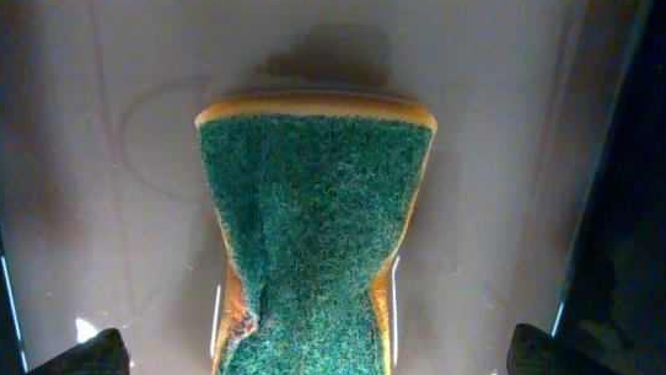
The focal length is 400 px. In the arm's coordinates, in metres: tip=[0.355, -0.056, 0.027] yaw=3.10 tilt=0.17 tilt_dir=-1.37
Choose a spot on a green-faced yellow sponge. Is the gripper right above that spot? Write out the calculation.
Green-faced yellow sponge: at (315, 156)
Going straight down, the gripper lands at: (317, 336)
Gap right in the image ≈ -0.001 m
Gap up in the image ≈ 0.046 m
Image right, in the arm's axes = (cos(yaw), sin(yaw)) = (cos(3.10), sin(3.10)) = (-0.999, 0.042)
Image up, in the arm's axes = (-sin(yaw), cos(yaw)) = (-0.042, -0.999)
Move = gap right * image right + gap up * image up = -0.001 * (-0.999, 0.042) + 0.046 * (-0.042, -0.999) = (-0.001, -0.046) m
Target = tip + move = (0.355, -0.056) + (-0.001, -0.046) = (0.354, -0.102) m
Distance to move = sqrt((-0.001)^2 + (-0.046)^2) = 0.046 m
Lined up (within 0.02 m)? 0.046 >= 0.02, so no
